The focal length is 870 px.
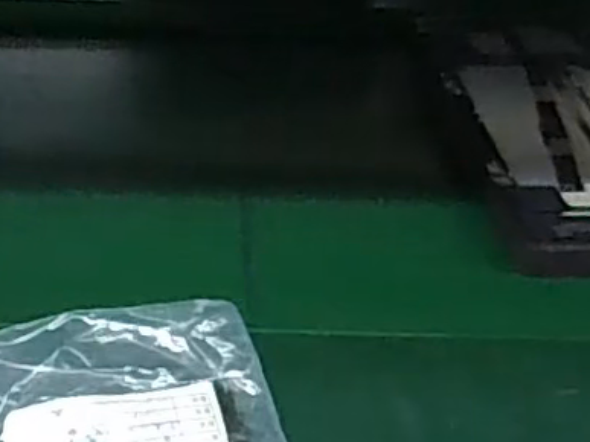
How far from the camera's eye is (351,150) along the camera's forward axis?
880 millimetres

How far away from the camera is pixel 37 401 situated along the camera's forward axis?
1.299ft

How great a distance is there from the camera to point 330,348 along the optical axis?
45.1cm

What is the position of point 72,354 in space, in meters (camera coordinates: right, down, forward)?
(-0.107, 0.064, 0.408)

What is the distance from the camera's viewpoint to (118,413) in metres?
0.391

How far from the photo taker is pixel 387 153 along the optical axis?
2.841 feet

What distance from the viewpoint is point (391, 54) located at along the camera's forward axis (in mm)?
840

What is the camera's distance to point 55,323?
0.408m

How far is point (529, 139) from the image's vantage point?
58.2 centimetres

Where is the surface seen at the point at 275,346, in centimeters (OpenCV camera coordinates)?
(-1.1, 6.2, 44.0)

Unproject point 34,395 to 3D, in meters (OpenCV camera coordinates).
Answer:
(-0.122, 0.081, 0.398)

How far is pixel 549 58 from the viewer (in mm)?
678
